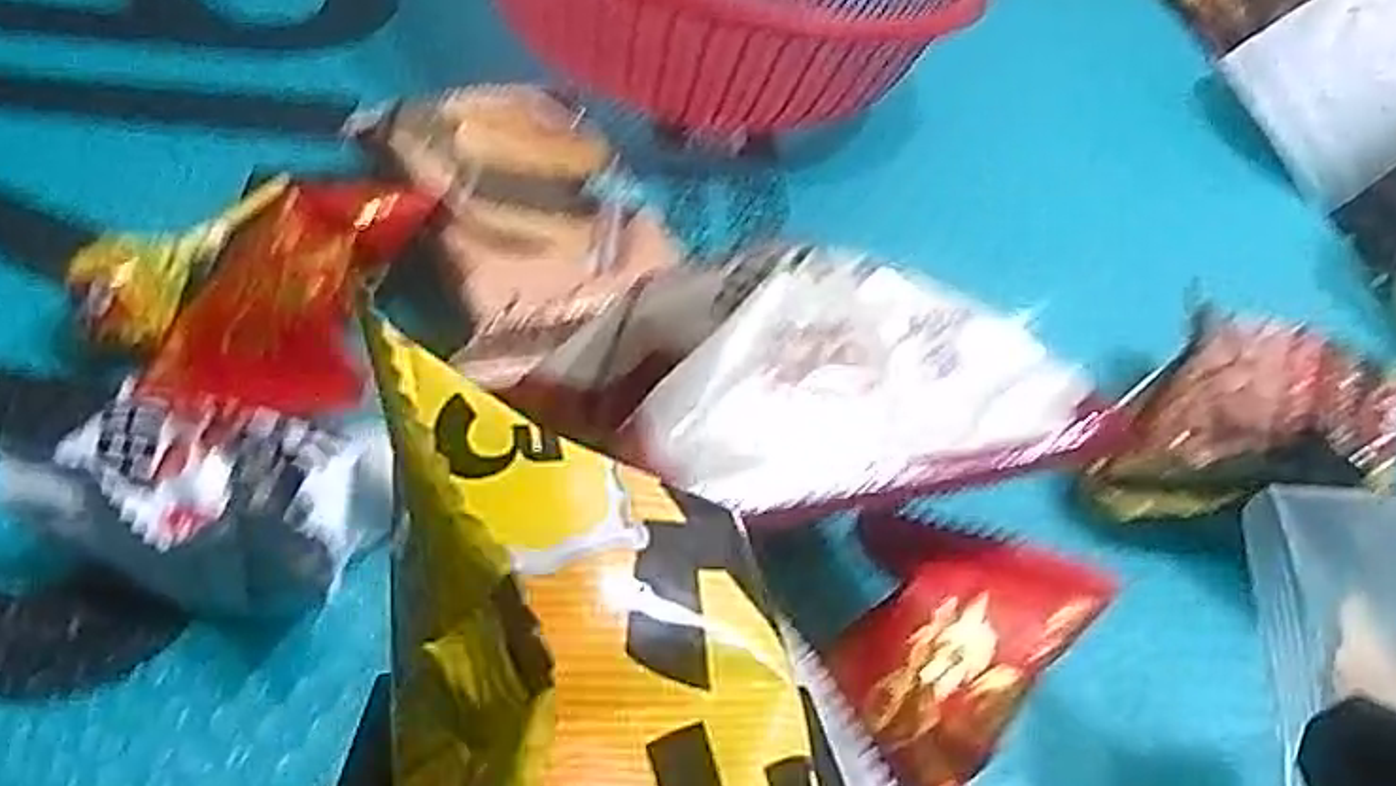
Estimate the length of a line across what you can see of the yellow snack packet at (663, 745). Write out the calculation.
True size ≈ 3.7 cm
Opposite edges: (390, 761), (824, 737)
Size in the image = √((824 − 390)² + (761 − 737)²) = 435 px
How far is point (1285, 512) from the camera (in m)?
0.174
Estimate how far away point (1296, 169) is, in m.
0.377
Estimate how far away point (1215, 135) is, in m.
0.406
